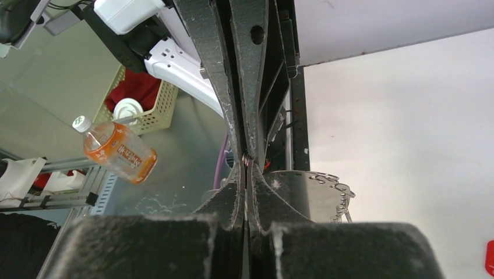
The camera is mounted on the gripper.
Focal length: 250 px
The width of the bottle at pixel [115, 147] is 9.6 cm.
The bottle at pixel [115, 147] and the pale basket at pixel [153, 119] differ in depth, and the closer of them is the bottle.
